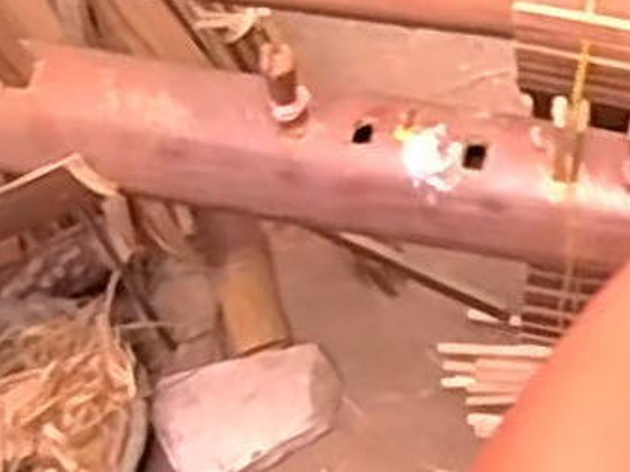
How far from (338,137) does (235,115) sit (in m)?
0.052

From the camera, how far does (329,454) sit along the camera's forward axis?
1503 millimetres

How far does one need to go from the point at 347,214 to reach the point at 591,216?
116 mm

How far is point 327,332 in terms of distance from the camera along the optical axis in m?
1.534

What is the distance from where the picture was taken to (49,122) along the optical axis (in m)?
0.656

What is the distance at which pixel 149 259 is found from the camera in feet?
4.913

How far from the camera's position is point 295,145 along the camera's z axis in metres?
0.619

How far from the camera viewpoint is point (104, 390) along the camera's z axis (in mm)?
1374

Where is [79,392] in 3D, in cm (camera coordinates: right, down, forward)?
(-23.9, 16.1, 138.6)

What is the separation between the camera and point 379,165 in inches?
24.07

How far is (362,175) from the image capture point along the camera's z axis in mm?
612

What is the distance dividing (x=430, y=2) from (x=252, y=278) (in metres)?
0.907

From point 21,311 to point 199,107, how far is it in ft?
2.703

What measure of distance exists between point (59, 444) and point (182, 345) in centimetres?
16.9

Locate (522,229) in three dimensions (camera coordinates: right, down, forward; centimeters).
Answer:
(9.5, -0.3, 59.2)

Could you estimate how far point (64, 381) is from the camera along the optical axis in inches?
55.10

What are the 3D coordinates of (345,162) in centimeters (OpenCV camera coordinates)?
(1.5, -3.5, 61.3)
